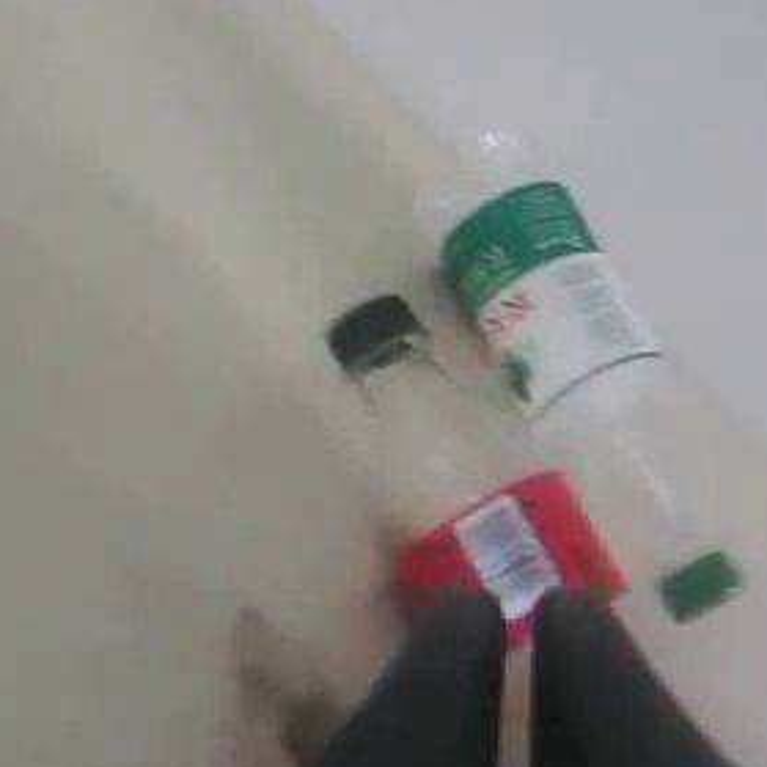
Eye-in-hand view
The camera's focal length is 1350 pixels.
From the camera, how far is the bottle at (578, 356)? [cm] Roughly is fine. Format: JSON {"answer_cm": 54}
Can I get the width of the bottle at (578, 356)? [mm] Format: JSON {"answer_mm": 63}
